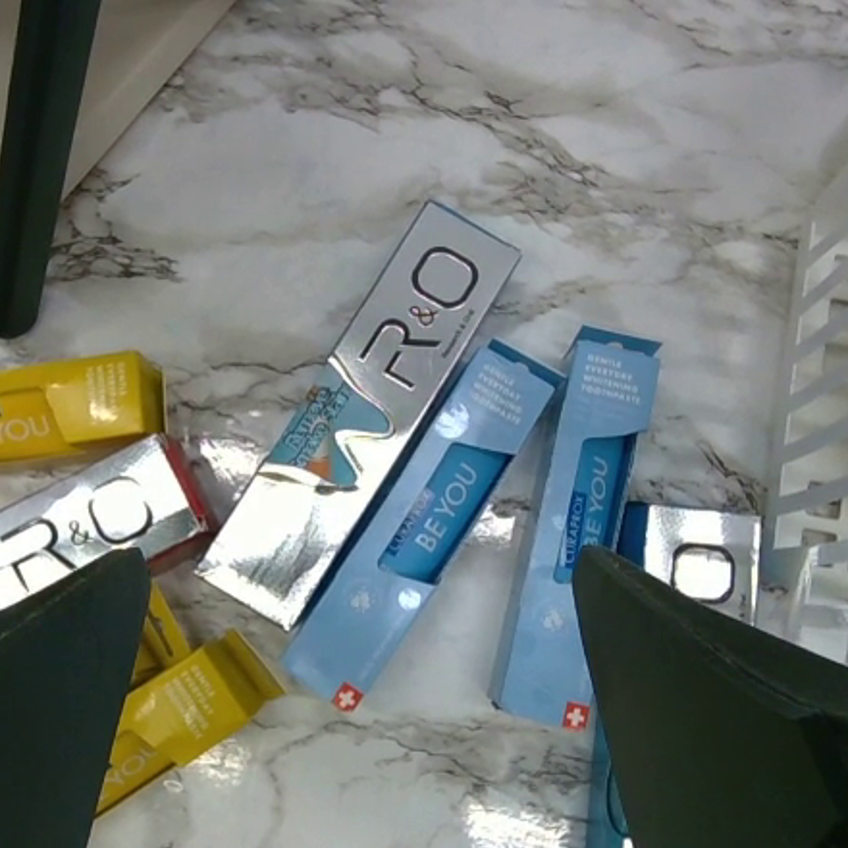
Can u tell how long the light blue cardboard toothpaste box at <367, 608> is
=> 17 cm
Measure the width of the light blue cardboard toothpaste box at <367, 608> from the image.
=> 4 cm
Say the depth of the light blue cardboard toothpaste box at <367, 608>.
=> 31 cm
